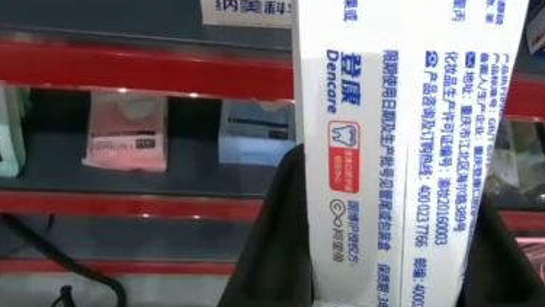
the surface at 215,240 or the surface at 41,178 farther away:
the surface at 215,240
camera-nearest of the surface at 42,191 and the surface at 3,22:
the surface at 3,22
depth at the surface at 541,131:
75.1 cm
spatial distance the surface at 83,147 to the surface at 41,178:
7.4 cm
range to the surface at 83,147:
76.5 cm
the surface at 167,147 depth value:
77.2 cm
